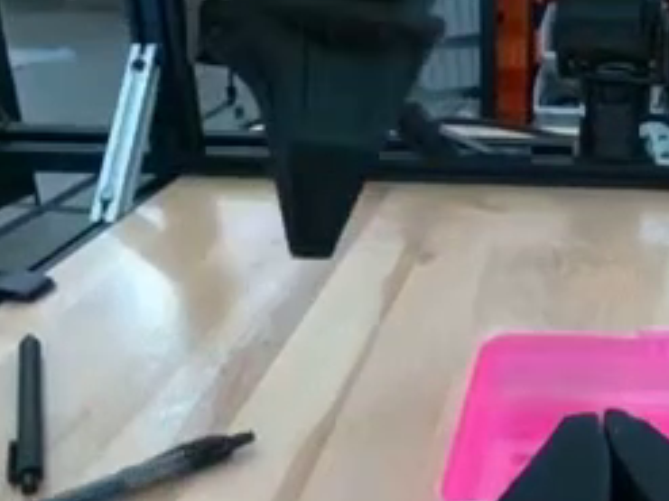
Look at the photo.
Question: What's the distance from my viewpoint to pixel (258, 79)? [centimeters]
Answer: 27.3 centimeters

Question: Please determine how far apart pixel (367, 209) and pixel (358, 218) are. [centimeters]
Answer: 1.9 centimeters

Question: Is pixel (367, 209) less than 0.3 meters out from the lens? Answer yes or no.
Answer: no

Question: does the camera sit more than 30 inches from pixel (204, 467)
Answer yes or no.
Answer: no

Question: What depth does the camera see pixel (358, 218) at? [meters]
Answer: 0.634 meters

